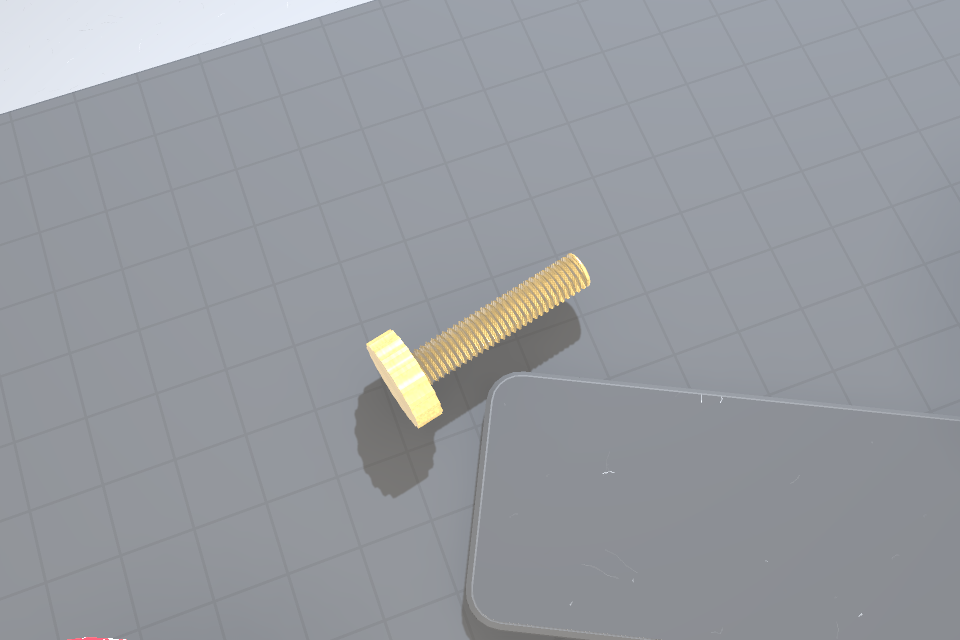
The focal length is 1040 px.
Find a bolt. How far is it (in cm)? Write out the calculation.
Pixel: (469, 337)
Endpoints: (389, 387), (584, 267)
Apparent size = sqrt((584 - 389)**2 + (387 - 267)**2) = 229 px
Physical size ~ 6.8 cm
Depth = focal length * physical size / apparent size = 1040 * 6.8 / 229 = 30.9 cm
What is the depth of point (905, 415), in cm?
30.6
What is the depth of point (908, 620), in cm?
28.6
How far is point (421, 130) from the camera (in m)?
0.348
